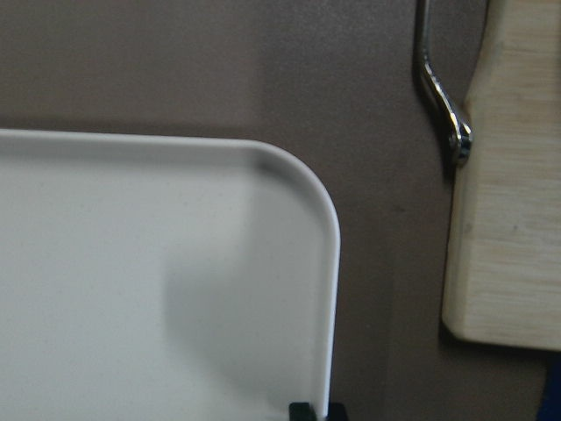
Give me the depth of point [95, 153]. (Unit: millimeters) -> about 155 mm
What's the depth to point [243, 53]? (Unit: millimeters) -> about 151 mm
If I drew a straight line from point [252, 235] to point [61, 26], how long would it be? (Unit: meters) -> about 0.111 m
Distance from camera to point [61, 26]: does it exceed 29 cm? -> nope
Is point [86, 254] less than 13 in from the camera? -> yep
